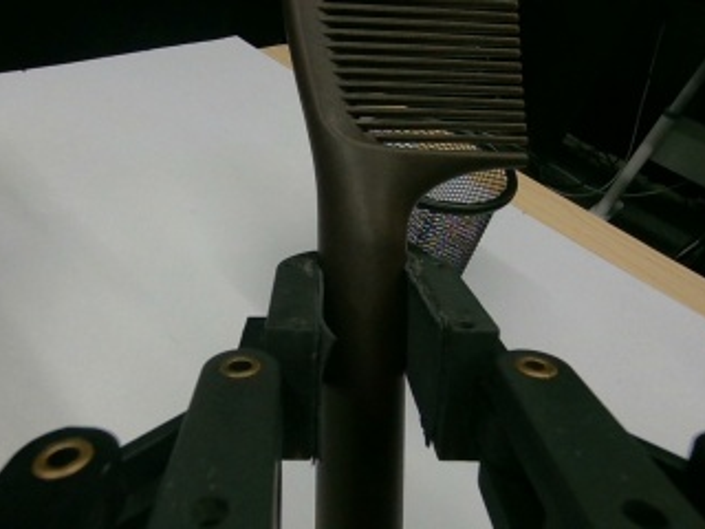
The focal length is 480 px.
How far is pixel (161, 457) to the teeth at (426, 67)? 77 mm
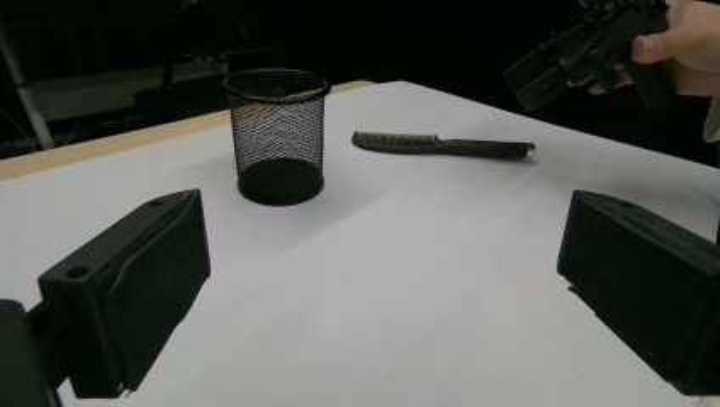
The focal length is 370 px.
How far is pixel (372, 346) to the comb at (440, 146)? 284 mm
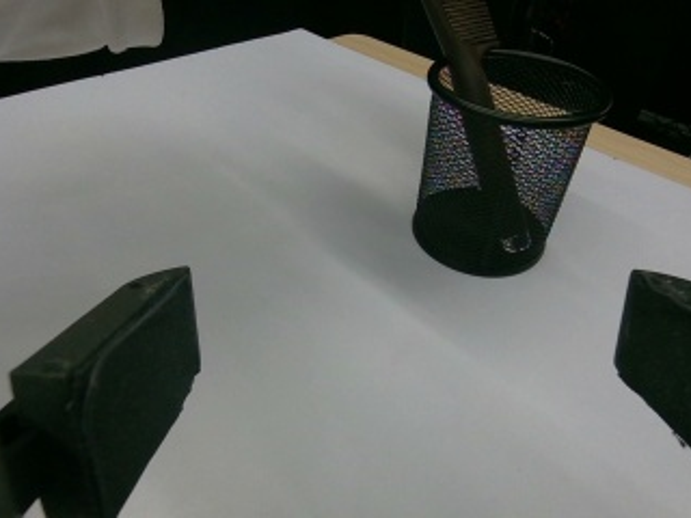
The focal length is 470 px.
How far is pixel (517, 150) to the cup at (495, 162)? 11 mm
